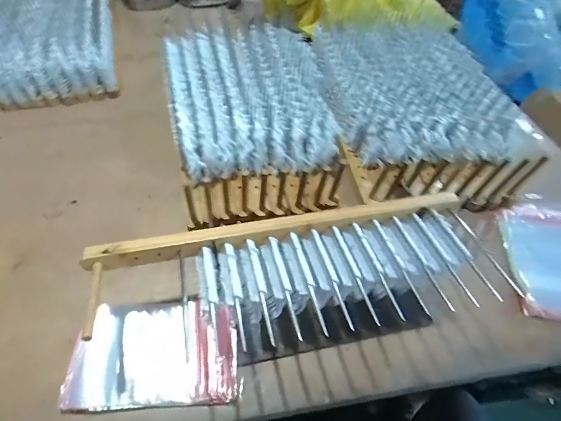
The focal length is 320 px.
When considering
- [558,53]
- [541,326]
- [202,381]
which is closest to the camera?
[202,381]

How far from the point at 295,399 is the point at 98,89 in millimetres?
752

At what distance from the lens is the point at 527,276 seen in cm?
56.3

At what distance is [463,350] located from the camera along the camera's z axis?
49.4 cm

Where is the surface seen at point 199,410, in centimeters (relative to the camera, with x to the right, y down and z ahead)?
(-10.3, 25.1, 39.9)

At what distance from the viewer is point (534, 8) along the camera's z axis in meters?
1.043

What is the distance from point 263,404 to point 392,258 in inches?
9.82

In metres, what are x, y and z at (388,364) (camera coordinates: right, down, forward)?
(0.146, 0.212, 0.468)

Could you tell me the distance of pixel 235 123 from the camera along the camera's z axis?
57.2cm

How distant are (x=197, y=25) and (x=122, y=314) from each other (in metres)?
0.641

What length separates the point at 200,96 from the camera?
0.593m

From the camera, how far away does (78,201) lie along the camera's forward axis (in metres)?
0.559

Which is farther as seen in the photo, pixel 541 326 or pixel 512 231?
pixel 512 231

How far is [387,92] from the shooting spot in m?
0.641

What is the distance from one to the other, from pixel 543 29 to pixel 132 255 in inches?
48.81

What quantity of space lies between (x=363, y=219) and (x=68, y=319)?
454mm

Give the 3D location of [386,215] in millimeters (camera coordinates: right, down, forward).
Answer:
(140, 7, 456)

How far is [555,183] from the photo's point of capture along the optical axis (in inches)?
25.23

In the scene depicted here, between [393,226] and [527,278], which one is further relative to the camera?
[527,278]

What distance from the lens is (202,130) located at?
558 mm

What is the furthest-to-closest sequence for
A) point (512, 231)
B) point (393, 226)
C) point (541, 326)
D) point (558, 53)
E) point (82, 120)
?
point (558, 53) > point (82, 120) > point (512, 231) > point (541, 326) > point (393, 226)

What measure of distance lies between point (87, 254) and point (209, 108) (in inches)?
13.34

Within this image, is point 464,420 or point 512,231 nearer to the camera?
point 512,231
